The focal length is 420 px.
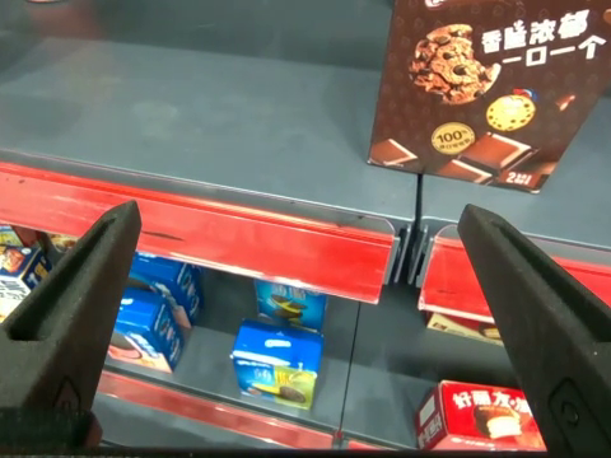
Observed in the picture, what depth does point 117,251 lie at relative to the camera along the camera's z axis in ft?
0.329

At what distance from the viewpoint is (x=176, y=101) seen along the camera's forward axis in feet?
0.920

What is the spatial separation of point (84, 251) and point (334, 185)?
15.6 cm

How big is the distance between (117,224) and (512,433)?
18.97 inches

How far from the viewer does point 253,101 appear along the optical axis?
28.1 centimetres

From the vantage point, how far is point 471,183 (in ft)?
0.758

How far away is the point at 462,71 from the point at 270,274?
140 mm

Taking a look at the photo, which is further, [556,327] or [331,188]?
[331,188]

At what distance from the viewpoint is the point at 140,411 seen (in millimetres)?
608

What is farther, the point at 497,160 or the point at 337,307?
the point at 337,307

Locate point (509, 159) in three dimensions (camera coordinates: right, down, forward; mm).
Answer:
(100, -34, 213)

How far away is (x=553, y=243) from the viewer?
8.18 inches

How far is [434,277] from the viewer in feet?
0.720

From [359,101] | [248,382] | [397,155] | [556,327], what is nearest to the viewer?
[556,327]

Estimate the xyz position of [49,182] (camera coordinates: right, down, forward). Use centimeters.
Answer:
(-15.4, -2.8, 23.7)

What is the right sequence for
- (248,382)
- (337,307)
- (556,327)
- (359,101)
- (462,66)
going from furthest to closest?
1. (337,307)
2. (248,382)
3. (359,101)
4. (462,66)
5. (556,327)

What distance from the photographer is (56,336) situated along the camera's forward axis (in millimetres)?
71

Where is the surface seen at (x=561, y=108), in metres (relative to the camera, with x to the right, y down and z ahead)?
(0.110, -0.052, 0.187)

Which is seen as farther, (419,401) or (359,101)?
(419,401)

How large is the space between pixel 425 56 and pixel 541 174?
0.288ft

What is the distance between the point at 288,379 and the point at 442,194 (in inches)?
13.48

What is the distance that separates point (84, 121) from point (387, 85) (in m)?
0.197

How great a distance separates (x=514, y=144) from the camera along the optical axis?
8.09 inches
